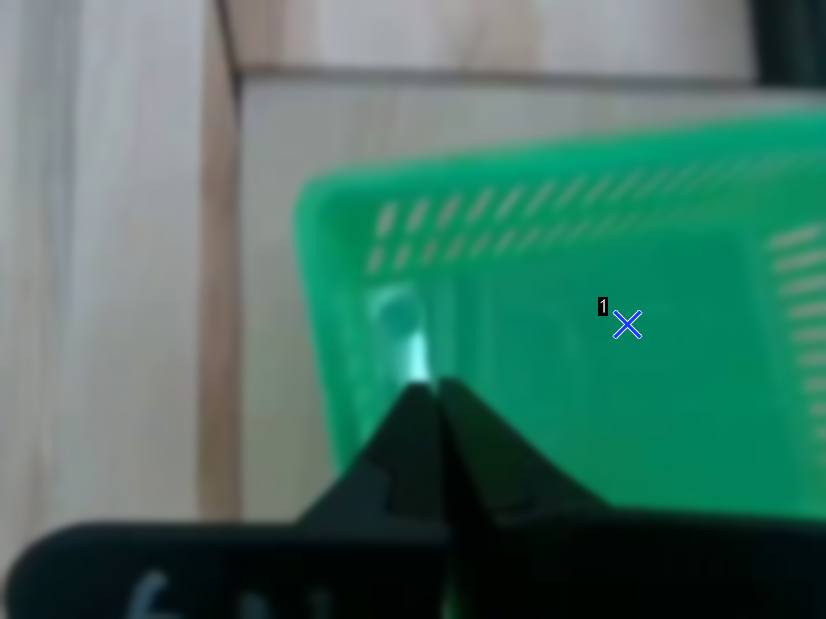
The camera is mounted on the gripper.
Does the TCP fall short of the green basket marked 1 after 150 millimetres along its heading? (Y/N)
N
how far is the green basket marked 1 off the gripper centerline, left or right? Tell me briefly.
Maybe 66 millimetres right.
